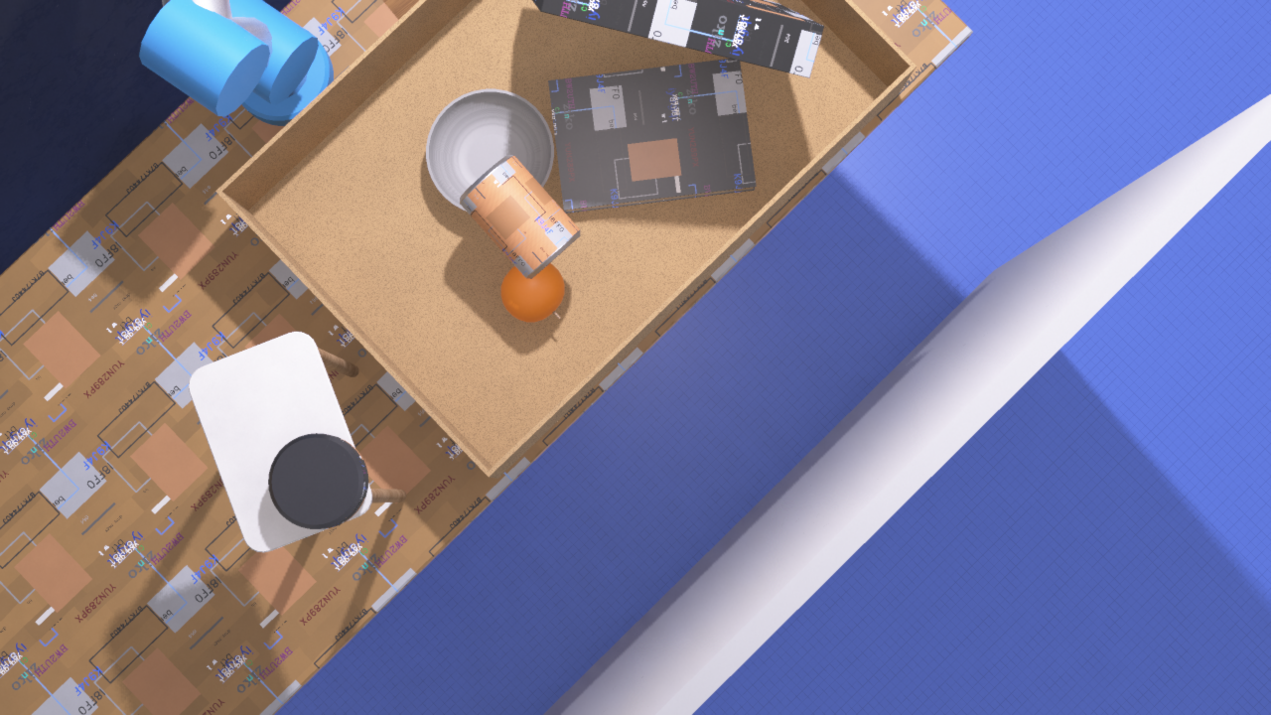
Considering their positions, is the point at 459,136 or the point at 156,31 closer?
the point at 156,31

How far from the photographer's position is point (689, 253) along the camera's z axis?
1851 millimetres

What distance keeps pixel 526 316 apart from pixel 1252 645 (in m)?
1.37

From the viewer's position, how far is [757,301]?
102.59 inches

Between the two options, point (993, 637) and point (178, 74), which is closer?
point (178, 74)

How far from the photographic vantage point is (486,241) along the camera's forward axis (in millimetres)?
1852

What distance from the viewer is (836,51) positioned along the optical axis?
6.131ft

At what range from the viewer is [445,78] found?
1867 mm

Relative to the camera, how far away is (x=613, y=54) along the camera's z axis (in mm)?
1869

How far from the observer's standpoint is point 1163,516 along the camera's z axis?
2579 mm

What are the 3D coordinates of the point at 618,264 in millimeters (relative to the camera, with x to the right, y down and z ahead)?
(-19, -100, 1850)

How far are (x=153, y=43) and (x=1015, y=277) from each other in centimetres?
107.2

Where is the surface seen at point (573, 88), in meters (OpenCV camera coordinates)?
(-0.066, -0.287, 1.843)

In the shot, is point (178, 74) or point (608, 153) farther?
point (608, 153)

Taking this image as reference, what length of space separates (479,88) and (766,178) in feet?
1.07

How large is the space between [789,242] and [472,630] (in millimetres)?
753

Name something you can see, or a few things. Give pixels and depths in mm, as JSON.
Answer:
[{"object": "can", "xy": [318, 481], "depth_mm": 1521}]

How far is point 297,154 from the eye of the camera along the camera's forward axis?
1.83 m
